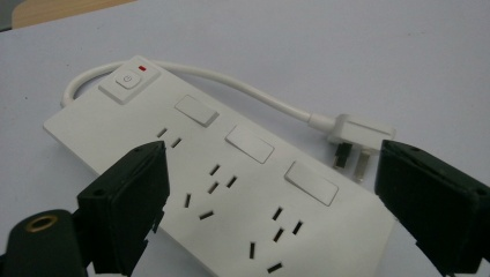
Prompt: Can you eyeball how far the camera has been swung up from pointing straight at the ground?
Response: 30°

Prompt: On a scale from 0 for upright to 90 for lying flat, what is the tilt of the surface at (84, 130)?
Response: 90°

